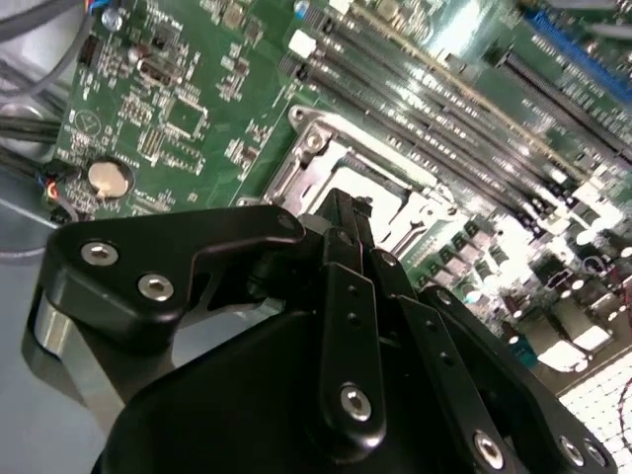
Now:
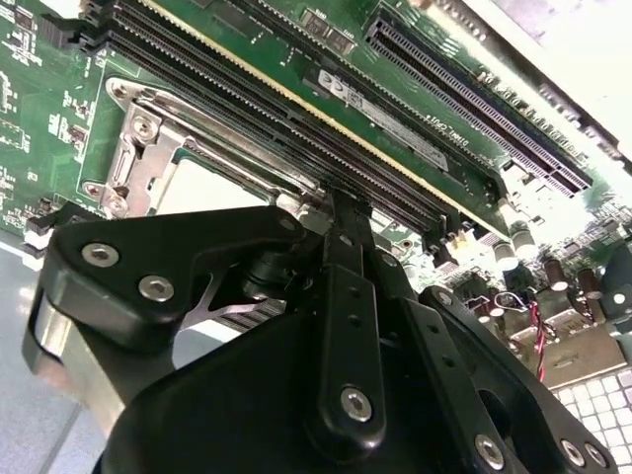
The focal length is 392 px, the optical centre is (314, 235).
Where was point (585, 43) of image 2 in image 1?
out of view
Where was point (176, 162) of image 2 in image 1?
[333, 170]
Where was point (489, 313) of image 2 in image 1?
[571, 286]
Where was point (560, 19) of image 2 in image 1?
out of view
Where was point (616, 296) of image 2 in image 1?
out of view
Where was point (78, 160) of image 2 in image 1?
[240, 178]
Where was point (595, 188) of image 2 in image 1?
out of view
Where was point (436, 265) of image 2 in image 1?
[537, 237]
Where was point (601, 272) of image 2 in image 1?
out of view
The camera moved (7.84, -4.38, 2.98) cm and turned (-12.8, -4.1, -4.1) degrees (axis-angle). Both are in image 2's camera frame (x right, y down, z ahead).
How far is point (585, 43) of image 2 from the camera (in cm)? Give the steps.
In image 1: out of view, so can't triangulate
Estimated depth ≈ 4.6 cm
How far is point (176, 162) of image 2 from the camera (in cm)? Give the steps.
In image 1: (333, 170)
Lens distortion: small
Without the rotation = (333, 170) rotated by (12.8, 4.1, 4.1) degrees = (372, 77)
Parallax in x = 372 - 176 = 196 px
Pixels from centre = 372 - 314 = 58 px
Depth = (focal length · move right - pixels from centre · move ahead) / parallax = (392 · 7.84 - 58 · 2.98) / 196 = (3073.28 - 172.84) / 196 = 2900.44 / 196 = 14.8 cm
